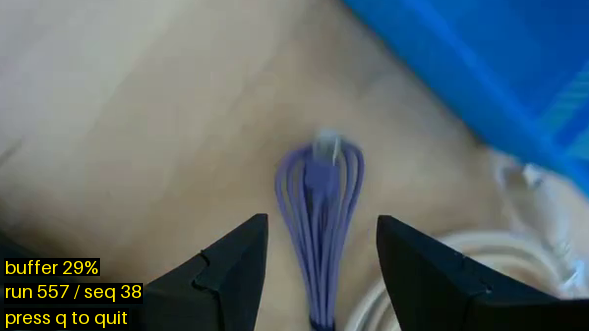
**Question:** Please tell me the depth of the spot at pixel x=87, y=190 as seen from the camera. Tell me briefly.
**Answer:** The depth is 15.6 centimeters.

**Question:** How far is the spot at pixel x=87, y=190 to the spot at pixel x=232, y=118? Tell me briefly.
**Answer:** Somewhere around 8.0 centimeters.

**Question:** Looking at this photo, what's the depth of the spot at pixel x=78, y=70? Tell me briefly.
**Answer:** The camera is 14.9 centimeters from the spot at pixel x=78, y=70.

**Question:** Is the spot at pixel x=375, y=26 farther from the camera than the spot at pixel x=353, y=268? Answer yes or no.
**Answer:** No

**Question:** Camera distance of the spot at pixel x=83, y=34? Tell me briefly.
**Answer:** That's 14.7 centimeters.

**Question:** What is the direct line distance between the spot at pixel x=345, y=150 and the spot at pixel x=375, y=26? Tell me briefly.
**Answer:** Approximately 6.0 centimeters.

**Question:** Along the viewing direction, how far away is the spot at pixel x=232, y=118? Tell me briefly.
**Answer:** The depth is 15.9 centimeters.

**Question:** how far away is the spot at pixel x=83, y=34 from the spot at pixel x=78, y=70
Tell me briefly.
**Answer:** Close to 1.6 centimeters.

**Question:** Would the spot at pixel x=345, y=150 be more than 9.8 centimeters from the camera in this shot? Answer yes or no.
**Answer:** Yes

